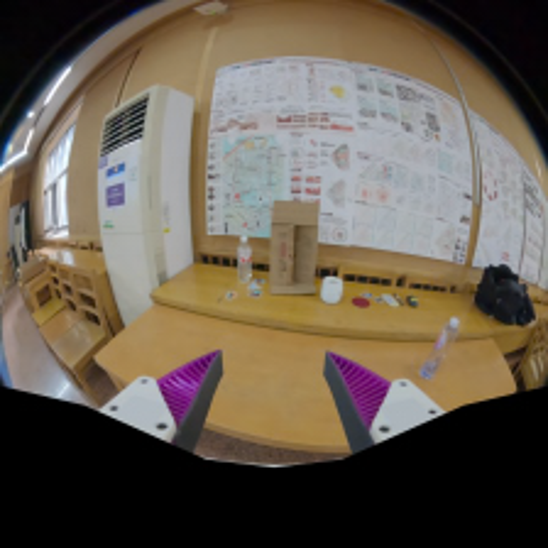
**Could you estimate how far the spot at pixel [135, 192] is from the camera (cm)? Tell me briefly.**
Depth: 79.3 cm.

**Camera-to-spot at pixel [311, 302] range (cm)? Tell me briefly.**
That's 91.4 cm.

**Who's farther from the camera here, the tall cardboard box at [294, 248] or the white cup at [331, 289]? Tell me briefly.**
Probably the tall cardboard box.

**What's farther from the viewpoint: the spot at pixel [236, 287] or the spot at pixel [231, 250]? Tell me briefly.**
I'd go with the spot at pixel [231, 250].

